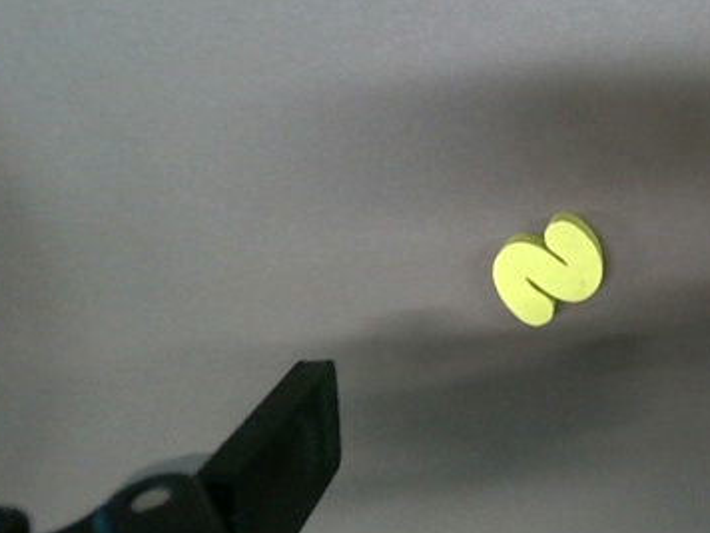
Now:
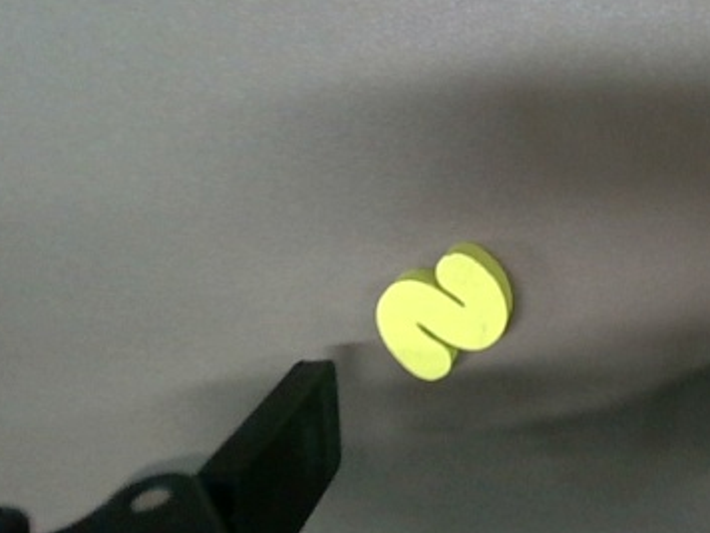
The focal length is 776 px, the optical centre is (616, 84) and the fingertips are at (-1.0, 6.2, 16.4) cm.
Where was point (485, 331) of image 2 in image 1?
[583, 286]
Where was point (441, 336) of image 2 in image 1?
[546, 289]
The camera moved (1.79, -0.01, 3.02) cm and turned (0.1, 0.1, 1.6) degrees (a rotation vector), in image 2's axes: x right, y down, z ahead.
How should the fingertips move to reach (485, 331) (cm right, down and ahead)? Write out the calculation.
Same point in image 1: (583, 286)
Lens distortion: small
Corrected for the turn = (583, 286) rotated by (-0.1, -0.1, -1.6) degrees = (587, 288)
Parallax in x = 587 - 485 = 102 px
Pixels from centre = 587 - 616 = -29 px
Depth = (focal length · move right - pixels from centre · move ahead) / parallax = (776 · 1.79 - (-29) · 3.02) / 102 = (1389.04 - (-87.58)) / 102 = 1476.62 / 102 = 14.5 cm
Right of the camera = (x - centre x) · depth / focal length = (485 - 616) · 14.5 / 776 = -2.4 cm
Down from the camera = (y - centre y) · depth / focal length = (331 - 84) · 14.5 / 776 = 4.6 cm
Offset = (right, down, depth) - fingertips = (-2.4, 4.6, 14.5) - (-1.0, 6.2, 16.4) = (-1.4, -1.6, -1.9) cm
Between the fingers? maybe
